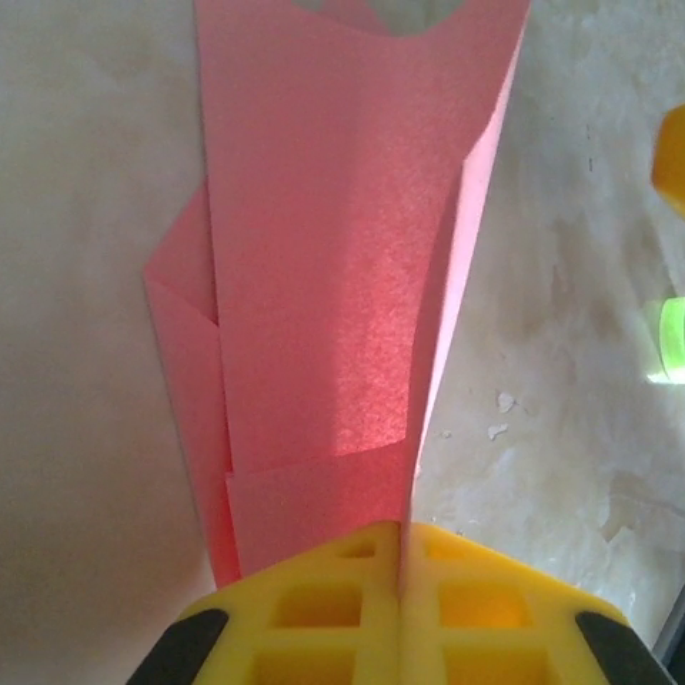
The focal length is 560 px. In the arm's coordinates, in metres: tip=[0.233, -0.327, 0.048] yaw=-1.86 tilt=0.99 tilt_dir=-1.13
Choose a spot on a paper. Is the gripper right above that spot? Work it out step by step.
Paper: pixel (306, 281)
Spot straight below the gripper: (277, 526)
Error right in the image ~ 0.004 m
Error up in the image ~ 0.052 m
Image right, in the arm's axes = (cos(yaw), sin(yaw)) = (cos(-1.86), sin(-1.86)) = (-0.285, -0.958)
Image up, in the arm's axes = (-sin(yaw), cos(yaw)) = (0.958, -0.285)
Move = error right * image right + error up * image up = 0.004 * (-0.285, -0.958) + 0.052 * (0.958, -0.285) = (0.049, -0.019) m
Goal = tip + move = (0.233, -0.327) + (0.049, -0.019) = (0.282, -0.346) m
Distance to move = sqrt(0.049**2 + (-0.019)**2) = 0.053 m
Lined up (within 0.02 m)? 0.053 >= 0.02, so no
